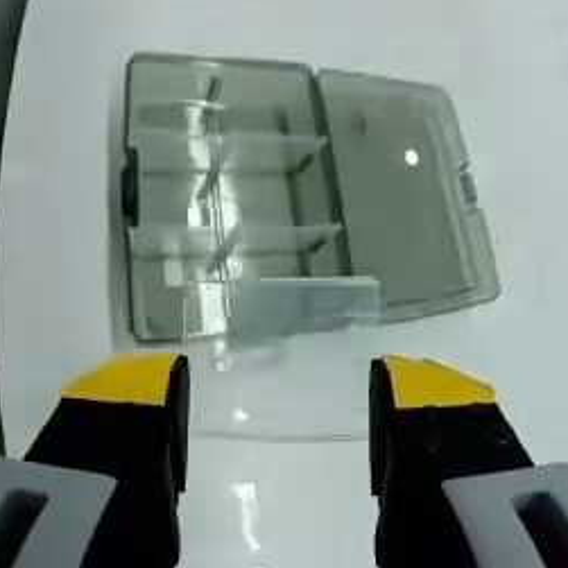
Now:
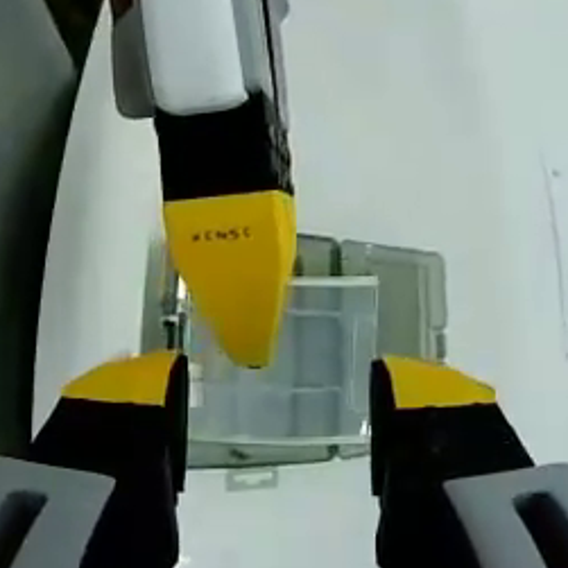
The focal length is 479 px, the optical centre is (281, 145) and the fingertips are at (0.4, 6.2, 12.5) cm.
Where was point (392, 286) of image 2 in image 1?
[394, 124]
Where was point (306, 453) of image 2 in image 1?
[319, 326]
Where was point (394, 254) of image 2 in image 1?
[389, 90]
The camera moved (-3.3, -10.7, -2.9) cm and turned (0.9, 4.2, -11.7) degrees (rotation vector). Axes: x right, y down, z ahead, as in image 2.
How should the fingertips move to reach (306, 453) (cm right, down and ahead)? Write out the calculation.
In image 1: (319, 326)
Lens distortion: too large to triangulate
Depth ≈ 26.9 cm
Right of the camera ≈ 1.7 cm
Down from the camera ≈ 20.3 cm
From the fingertips = (right, down, depth) - fingertips = (1.7, 20.3, 26.9) - (0.4, 6.2, 12.5) = (1.3, 14.1, 14.4) cm
Between the fingers? no
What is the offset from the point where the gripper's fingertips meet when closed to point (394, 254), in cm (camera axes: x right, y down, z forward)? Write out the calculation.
In image 1: (389, 90)
Lens distortion: small
Without the rotation = (389, 90) rotated by (-0.9, -4.2, 11.7) degrees = (361, 117)
Parallax in y = 117 - 254 = -137 px
Pixels from centre = 117 - 145 = -28 px
Depth = (focal length · move down - pixels from centre · move ahead) / parallax = (479 · (-10.7) - (-28) · (-2.9)) / (-137) = (-5125.3 - 81.2) / (-137) = -5206.5 / (-137) = 38.0 cm
Right of the camera ≈ 9.4 cm
Down from the camera ≈ 9.0 cm
From the fingertips = (right, down, depth) - fingertips = (9.4, 9.0, 38.0) - (0.4, 6.2, 12.5) = (9.0, 2.8, 25.5) cm
Between the fingers? no
